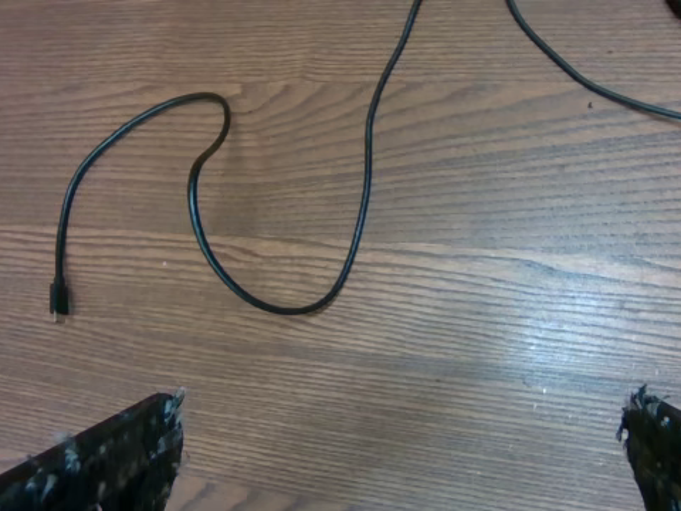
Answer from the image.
**Question:** How much do the fingers need to go left or right to get in line with the small plug seen at <57, 288> in cm? Number only. Use signs: + is right.
**Answer:** -25

